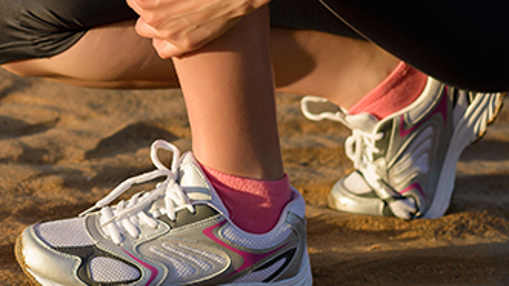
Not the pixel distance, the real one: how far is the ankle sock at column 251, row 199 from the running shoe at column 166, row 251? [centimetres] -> ~9.0 centimetres
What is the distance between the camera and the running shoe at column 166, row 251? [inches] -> It's roughly 49.5 inches from the lens.
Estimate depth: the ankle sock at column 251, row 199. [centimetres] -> Its depth is about 126.4 centimetres.
